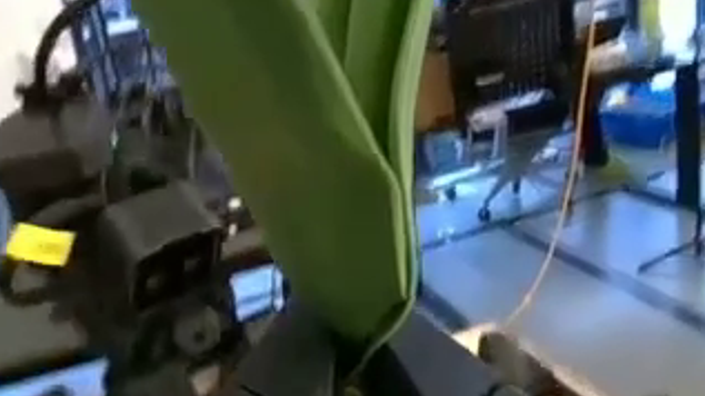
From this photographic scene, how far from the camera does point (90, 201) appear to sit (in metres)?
0.335

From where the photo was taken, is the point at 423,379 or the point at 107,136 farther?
the point at 107,136

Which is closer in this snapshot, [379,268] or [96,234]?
[379,268]

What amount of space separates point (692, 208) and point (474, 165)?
1078 mm

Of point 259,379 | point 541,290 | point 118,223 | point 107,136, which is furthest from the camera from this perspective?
point 541,290

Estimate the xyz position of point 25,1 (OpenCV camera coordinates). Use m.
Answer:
(-1.380, -0.831, 2.931)

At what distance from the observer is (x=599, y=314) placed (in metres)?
2.788

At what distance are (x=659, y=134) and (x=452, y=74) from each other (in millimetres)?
2255

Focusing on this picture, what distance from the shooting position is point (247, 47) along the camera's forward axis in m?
0.083

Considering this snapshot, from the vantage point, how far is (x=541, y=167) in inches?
162.02

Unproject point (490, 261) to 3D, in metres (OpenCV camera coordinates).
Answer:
(0.613, 0.286, 3.333)

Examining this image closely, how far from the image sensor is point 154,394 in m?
0.302

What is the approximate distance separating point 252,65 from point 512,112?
9.514 feet

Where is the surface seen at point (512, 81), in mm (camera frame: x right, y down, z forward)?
(571, -422, 2677)

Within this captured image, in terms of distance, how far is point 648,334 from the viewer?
263.0cm

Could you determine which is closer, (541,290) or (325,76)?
(325,76)

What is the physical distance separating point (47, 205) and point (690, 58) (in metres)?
3.159

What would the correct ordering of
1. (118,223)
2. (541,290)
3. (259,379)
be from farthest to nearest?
1. (541,290)
2. (118,223)
3. (259,379)

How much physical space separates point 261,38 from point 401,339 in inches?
1.54

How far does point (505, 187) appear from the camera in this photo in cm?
405.8

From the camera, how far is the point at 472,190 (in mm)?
4066

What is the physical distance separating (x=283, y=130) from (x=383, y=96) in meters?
0.016

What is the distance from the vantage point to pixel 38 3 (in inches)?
116.60
